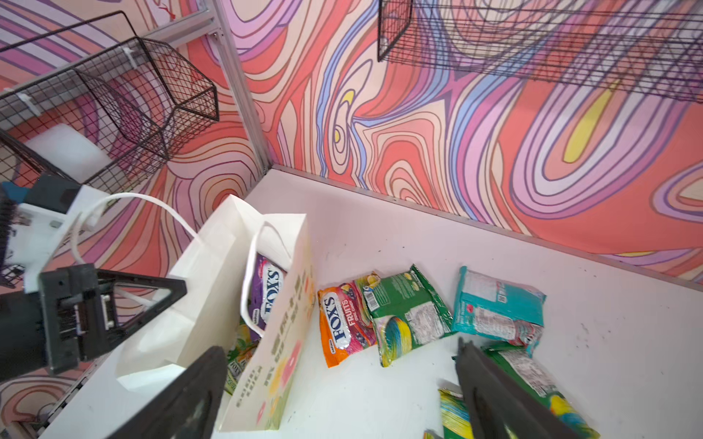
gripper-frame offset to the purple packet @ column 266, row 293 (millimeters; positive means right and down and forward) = (-96, 154, 202)
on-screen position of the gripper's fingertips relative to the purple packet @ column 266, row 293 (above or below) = below
